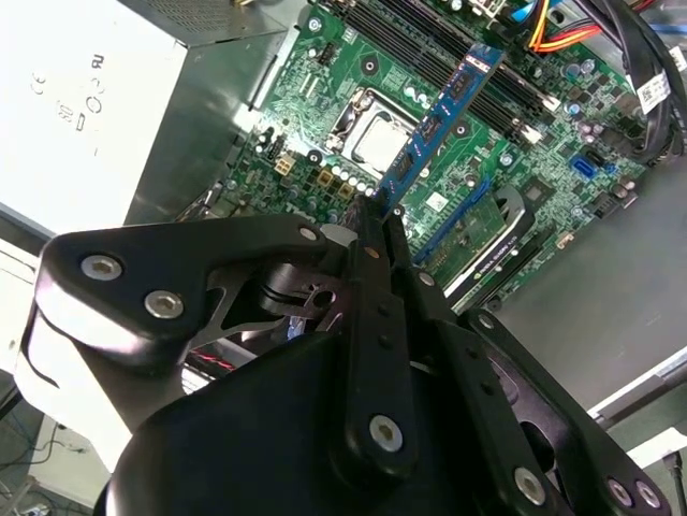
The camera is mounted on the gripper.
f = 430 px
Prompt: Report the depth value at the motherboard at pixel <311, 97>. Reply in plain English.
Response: In camera coordinates, the motherboard at pixel <311, 97> has a depth of 11.6 inches.

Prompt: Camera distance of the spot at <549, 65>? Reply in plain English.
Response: The range from the camera to the spot at <549, 65> is 10.3 inches.

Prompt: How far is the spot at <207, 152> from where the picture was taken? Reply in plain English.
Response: From where the picture was taken, the spot at <207, 152> is about 10.6 inches away.

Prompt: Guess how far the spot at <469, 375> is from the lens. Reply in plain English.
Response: The spot at <469, 375> appears at a camera distance of 3.4 inches.

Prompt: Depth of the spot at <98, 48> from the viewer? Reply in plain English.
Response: Along the camera's viewing axis, the spot at <98, 48> is 6.2 inches out.

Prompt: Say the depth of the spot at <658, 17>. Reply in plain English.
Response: The distance between the lens and the spot at <658, 17> is 8.0 inches.

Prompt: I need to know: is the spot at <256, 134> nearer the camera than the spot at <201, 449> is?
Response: no

